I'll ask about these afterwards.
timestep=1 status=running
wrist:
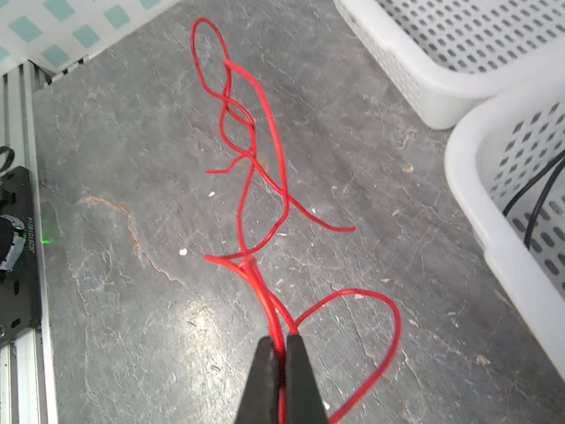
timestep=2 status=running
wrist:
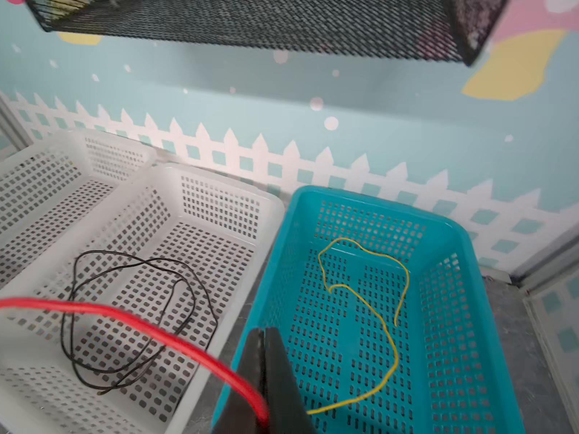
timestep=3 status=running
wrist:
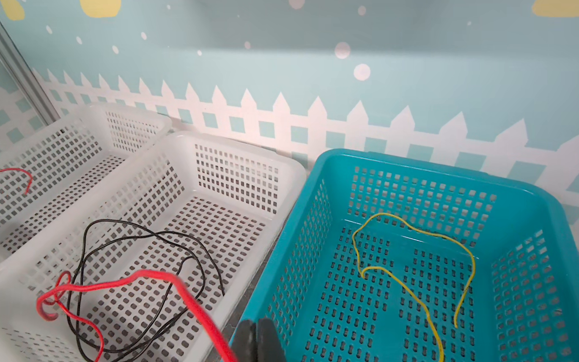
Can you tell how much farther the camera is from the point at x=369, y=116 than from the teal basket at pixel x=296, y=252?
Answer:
10.2 centimeters
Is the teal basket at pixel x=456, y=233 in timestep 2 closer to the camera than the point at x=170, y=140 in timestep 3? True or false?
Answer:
True
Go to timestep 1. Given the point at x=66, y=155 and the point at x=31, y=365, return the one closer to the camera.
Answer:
The point at x=31, y=365
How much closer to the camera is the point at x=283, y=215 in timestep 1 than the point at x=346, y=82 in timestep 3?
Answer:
14.2 centimeters
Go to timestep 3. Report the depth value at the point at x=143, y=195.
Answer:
44.5 centimeters
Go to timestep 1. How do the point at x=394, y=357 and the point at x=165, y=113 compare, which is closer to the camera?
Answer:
The point at x=394, y=357
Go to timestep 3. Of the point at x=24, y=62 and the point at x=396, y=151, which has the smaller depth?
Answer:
The point at x=396, y=151
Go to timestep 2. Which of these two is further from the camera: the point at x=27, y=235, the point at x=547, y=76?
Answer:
The point at x=27, y=235
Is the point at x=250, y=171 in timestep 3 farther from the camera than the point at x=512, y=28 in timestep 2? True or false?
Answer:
True
